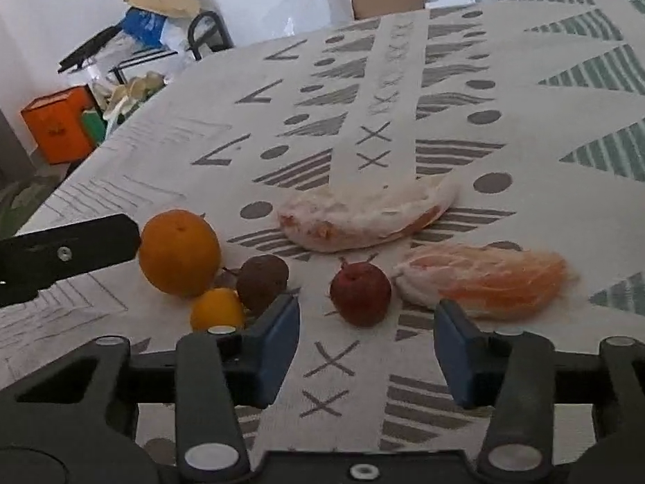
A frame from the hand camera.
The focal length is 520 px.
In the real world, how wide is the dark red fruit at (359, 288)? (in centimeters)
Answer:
approx. 2.4cm
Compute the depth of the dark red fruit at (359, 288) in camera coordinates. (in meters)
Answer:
approx. 0.194m
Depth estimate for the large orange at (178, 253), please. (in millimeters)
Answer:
approx. 223mm
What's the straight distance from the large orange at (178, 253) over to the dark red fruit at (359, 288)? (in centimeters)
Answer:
approx. 8.8cm
